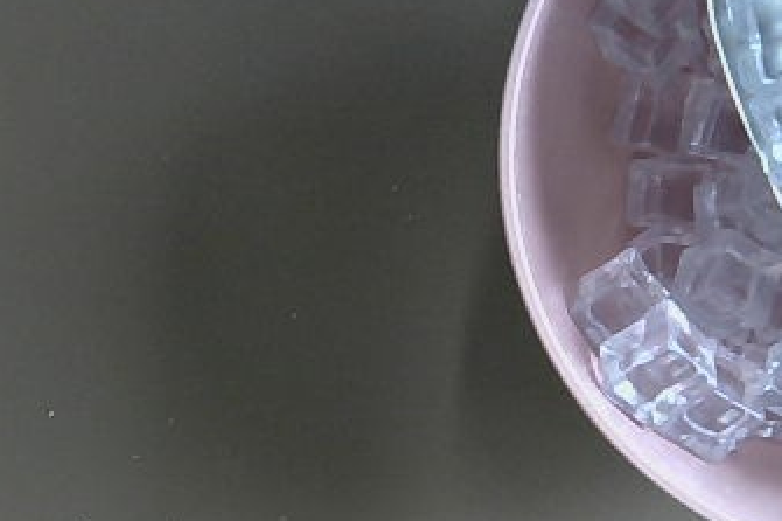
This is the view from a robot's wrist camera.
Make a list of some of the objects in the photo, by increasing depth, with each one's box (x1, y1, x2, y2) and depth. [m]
- clear plastic ice cube: [598, 299, 717, 428], 0.285 m
- clear plastic ice cube: [672, 229, 782, 339], 0.294 m
- clear plastic ice cube: [570, 248, 668, 346], 0.301 m
- clear plastic ice cube: [626, 154, 710, 229], 0.323 m

